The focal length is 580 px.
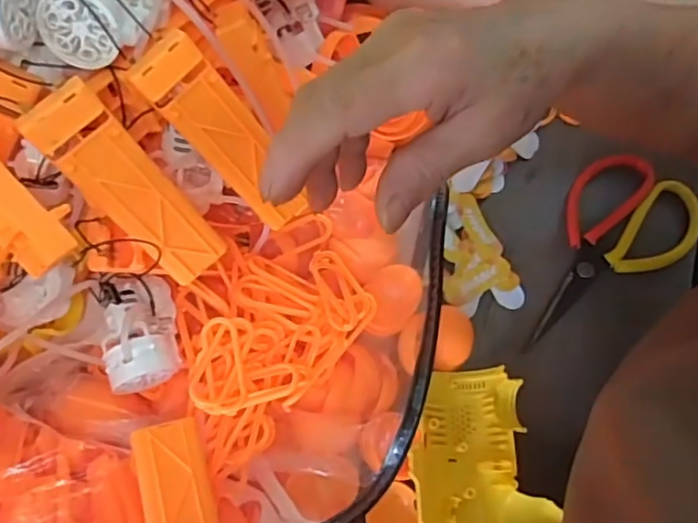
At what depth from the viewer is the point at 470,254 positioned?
0.417 meters

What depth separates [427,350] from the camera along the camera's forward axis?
0.329 meters

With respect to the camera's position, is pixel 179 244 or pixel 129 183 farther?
pixel 179 244

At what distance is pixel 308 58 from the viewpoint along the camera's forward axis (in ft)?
1.269

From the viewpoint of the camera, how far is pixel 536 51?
21.6cm

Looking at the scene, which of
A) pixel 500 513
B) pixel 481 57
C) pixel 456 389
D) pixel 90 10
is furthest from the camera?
pixel 456 389

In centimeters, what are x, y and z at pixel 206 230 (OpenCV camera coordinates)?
(-7.4, -1.6, 30.1)

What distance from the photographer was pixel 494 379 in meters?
0.374

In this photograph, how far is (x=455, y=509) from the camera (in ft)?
1.116

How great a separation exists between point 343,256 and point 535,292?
144 mm

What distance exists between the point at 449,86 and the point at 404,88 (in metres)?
0.016

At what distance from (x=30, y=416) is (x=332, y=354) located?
0.171m

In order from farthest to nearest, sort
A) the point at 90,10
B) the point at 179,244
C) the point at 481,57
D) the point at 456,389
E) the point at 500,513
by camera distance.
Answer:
the point at 456,389 > the point at 500,513 > the point at 179,244 > the point at 90,10 > the point at 481,57

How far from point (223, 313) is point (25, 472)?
12.6 cm

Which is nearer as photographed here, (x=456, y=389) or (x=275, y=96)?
(x=275, y=96)

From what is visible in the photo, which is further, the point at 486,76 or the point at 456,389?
the point at 456,389

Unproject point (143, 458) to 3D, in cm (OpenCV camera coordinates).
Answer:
(-10.0, 9.6, 28.4)

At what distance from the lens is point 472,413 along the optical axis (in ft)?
1.236

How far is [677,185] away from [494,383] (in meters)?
0.214

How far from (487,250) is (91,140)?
27.3cm

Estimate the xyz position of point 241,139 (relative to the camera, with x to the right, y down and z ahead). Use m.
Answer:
(-0.053, -0.060, 0.288)

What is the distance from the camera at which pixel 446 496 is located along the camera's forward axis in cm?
34.7

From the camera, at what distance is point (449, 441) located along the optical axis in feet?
1.210
